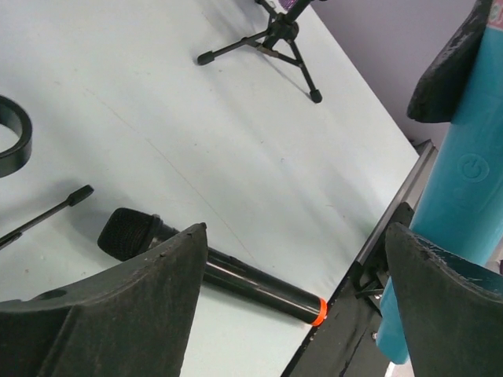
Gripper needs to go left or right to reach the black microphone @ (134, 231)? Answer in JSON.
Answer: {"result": "left"}
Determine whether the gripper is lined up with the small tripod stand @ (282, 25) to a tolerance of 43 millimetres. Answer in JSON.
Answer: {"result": false}
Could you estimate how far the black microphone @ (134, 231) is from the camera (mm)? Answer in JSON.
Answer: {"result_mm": 279}
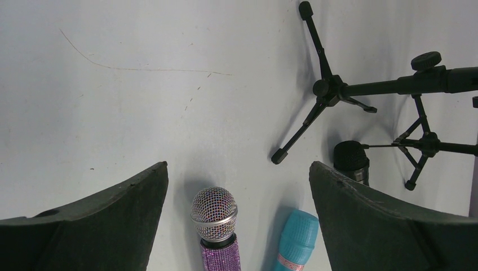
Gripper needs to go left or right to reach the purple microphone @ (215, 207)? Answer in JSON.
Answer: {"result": "left"}
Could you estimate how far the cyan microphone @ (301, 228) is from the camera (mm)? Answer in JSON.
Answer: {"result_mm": 311}
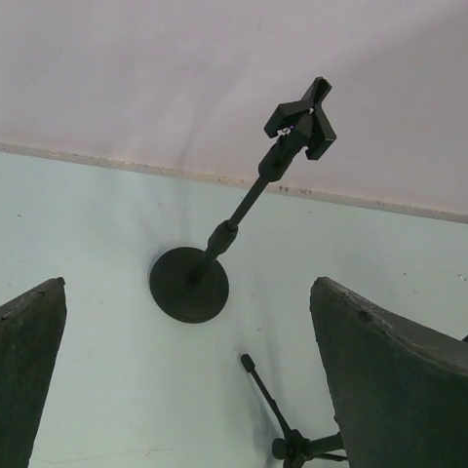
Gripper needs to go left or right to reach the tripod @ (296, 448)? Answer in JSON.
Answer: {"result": "right"}
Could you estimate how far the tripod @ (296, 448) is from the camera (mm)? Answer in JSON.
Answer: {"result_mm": 459}
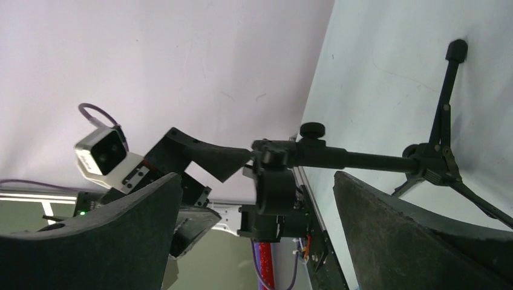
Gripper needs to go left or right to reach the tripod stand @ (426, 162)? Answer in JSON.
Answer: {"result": "right"}
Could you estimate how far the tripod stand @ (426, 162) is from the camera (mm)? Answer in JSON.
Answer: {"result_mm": 226}
